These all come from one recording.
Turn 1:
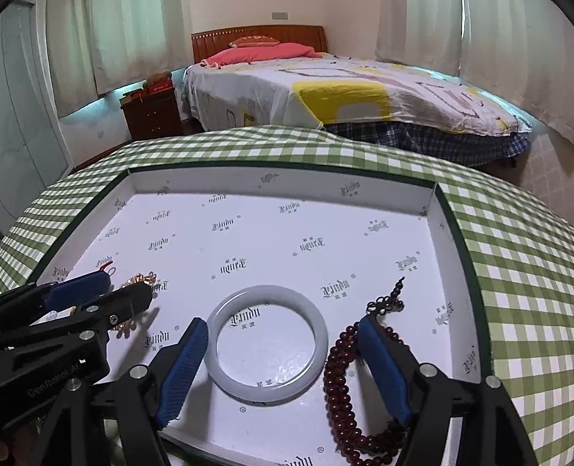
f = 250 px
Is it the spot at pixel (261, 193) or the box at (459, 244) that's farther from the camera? the spot at pixel (261, 193)
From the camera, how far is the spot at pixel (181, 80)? 1.787 meters
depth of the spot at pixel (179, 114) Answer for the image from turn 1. 1.914 meters
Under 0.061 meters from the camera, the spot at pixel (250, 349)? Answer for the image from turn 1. no
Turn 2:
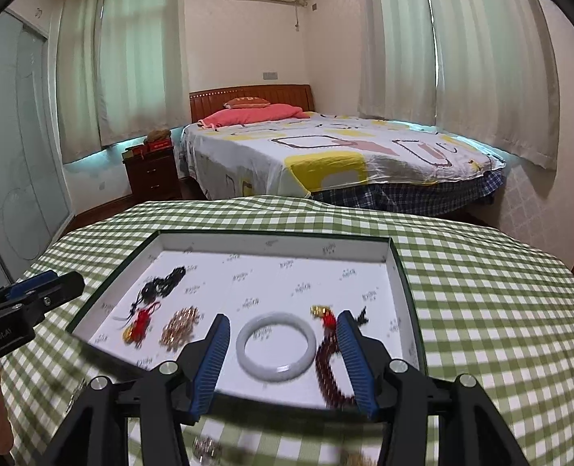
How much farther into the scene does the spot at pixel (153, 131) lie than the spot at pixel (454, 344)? 1.719 meters
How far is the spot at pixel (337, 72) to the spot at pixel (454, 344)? 2.644 meters
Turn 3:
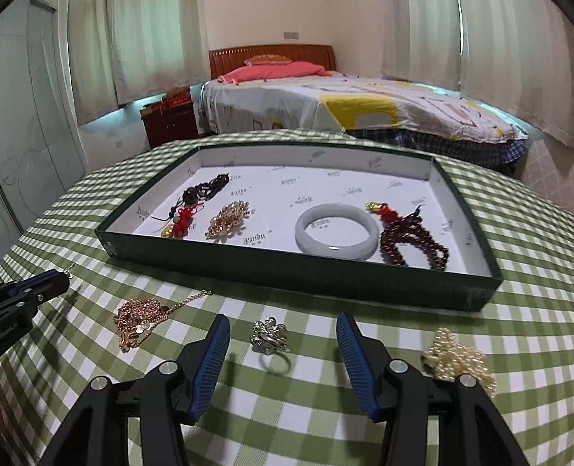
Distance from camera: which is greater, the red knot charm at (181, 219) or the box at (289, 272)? the red knot charm
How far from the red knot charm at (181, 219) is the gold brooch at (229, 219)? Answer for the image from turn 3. 0.048 meters
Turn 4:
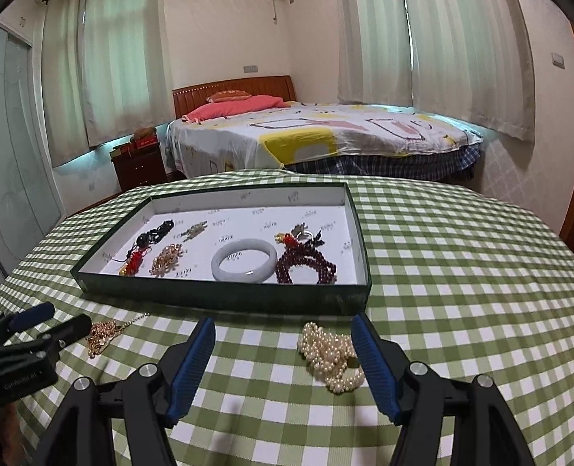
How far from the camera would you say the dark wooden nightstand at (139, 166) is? 1.857 meters
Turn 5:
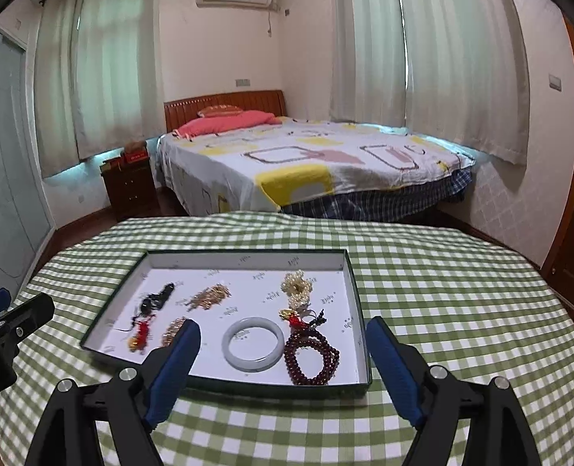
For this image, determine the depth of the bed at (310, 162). 0.698 meters
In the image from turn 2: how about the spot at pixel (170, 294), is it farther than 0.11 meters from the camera yes
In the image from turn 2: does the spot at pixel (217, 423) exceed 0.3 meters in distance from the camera no
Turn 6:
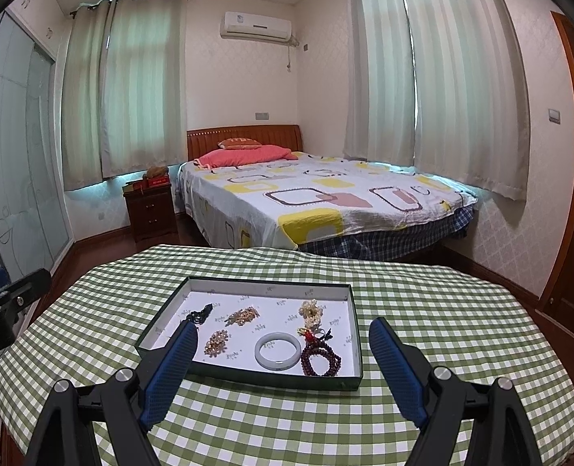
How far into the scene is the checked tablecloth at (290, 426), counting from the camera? 0.226 meters
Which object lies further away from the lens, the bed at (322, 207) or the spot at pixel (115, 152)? the spot at pixel (115, 152)
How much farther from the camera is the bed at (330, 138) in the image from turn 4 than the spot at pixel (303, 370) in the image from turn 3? 0.524 meters
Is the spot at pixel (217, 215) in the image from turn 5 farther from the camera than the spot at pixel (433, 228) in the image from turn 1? yes
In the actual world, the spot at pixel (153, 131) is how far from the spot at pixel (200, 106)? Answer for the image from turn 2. 0.521 meters
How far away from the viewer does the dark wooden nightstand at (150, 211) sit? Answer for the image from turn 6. 2.031 meters
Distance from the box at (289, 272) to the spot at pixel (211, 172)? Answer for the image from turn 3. 0.239 meters
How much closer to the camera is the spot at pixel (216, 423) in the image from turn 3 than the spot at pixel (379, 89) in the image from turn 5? 1.453 meters
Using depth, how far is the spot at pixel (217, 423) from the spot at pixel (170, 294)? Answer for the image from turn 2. 0.168 meters
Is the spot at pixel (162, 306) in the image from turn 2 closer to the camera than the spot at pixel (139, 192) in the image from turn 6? yes
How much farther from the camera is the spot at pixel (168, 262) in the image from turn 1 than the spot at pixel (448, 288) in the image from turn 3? 0.052 meters
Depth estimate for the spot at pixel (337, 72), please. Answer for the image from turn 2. 2.126 meters
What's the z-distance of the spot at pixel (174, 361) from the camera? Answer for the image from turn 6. 0.076 meters
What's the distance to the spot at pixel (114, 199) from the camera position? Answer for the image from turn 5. 1.780 meters
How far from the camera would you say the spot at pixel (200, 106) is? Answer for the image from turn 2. 2.116 meters
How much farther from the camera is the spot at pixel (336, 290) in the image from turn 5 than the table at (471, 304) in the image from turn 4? 0.148 meters
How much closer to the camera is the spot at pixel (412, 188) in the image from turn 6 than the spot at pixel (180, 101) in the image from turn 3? 0.527 meters
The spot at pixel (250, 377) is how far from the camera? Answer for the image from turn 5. 0.216 meters
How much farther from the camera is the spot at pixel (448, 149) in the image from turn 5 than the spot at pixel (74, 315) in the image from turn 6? 0.859 meters
